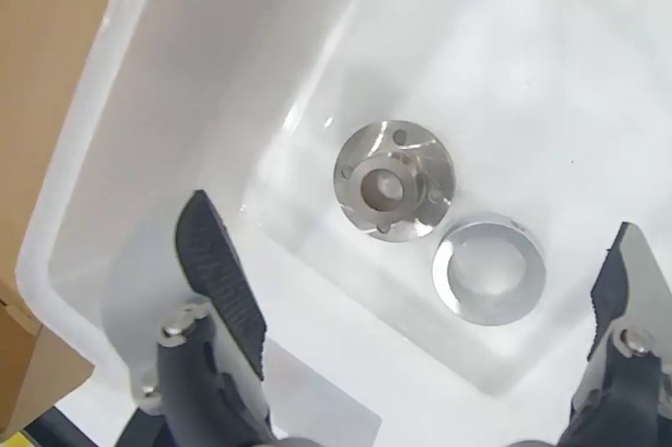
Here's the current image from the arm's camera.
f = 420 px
need width of the flange
[A] 0.054 meters
[B] 0.035 meters
[C] 0.085 meters
[D] 0.022 meters
[A] 0.054 meters
